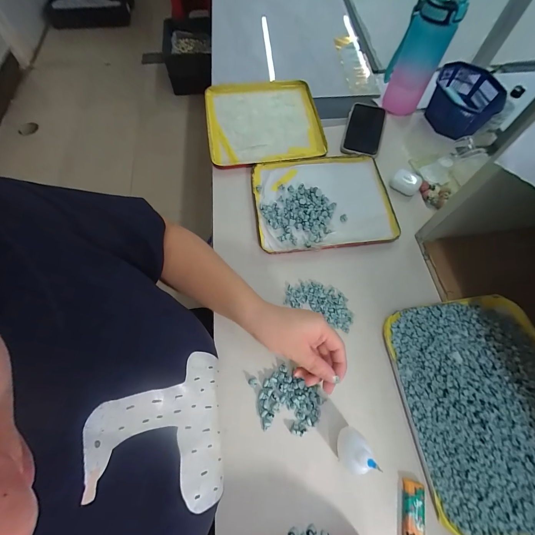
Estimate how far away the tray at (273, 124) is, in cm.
59.8
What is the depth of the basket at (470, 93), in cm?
60.2
